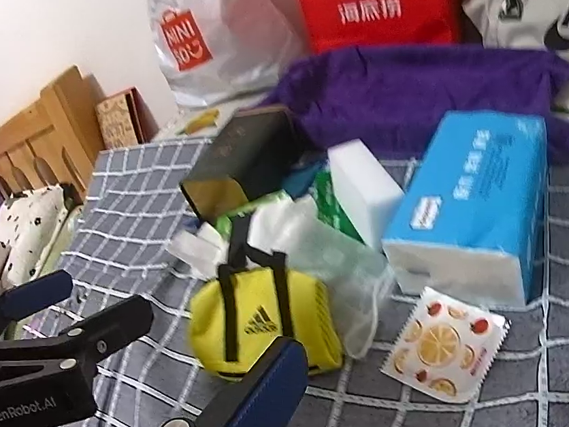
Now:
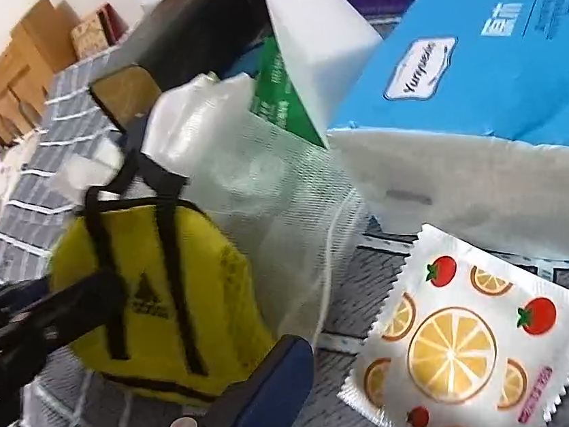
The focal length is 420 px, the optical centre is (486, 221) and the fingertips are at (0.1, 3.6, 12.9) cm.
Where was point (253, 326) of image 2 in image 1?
[332, 337]
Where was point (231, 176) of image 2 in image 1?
[313, 259]
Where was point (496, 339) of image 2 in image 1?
[460, 337]
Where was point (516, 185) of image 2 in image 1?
[468, 268]
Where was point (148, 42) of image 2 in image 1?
[236, 162]
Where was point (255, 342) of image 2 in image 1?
[334, 345]
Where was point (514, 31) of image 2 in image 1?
[469, 196]
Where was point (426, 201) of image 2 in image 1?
[427, 275]
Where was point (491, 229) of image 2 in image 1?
[458, 289]
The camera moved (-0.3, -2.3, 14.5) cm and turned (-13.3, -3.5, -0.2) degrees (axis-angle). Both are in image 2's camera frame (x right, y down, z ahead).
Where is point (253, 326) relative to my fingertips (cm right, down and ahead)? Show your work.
Same point in image 1: (332, 337)
Lens distortion: too large to triangulate
Estimated depth ~ 12.1 cm
Right of the camera ~ -7.7 cm
Down from the camera ~ 3.5 cm
From the fingertips = (right, down, depth) - fingertips = (-7.7, 3.5, 12.1) - (0.1, 3.6, 12.9) = (-7.8, -0.1, -0.8) cm
Would the fingertips close on that exact spot? no
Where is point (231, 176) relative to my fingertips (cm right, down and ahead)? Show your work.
Same point in image 1: (313, 259)
Lens distortion: too large to triangulate
Estimated depth ~ 15.3 cm
Right of the camera ~ -10.7 cm
Down from the camera ~ -1.9 cm
From the fingertips = (right, down, depth) - fingertips = (-10.7, -1.9, 15.3) - (0.1, 3.6, 12.9) = (-10.8, -5.5, 2.4) cm
Would the fingertips close on that exact spot? no
